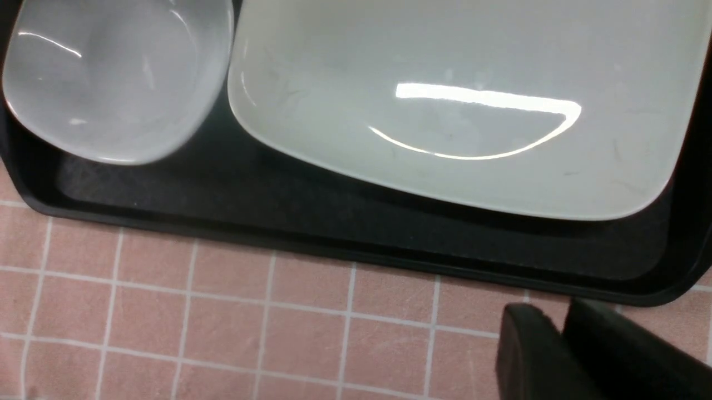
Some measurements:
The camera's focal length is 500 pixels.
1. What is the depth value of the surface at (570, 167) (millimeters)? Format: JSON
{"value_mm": 276}
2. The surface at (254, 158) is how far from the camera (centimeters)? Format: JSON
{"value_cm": 30.4}
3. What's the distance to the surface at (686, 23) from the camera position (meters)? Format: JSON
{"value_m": 0.274}
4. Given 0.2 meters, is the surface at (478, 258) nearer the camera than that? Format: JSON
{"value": false}
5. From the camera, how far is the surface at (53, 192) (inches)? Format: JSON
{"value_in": 12.3}
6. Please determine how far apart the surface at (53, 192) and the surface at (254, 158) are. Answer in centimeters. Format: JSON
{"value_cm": 12.8}
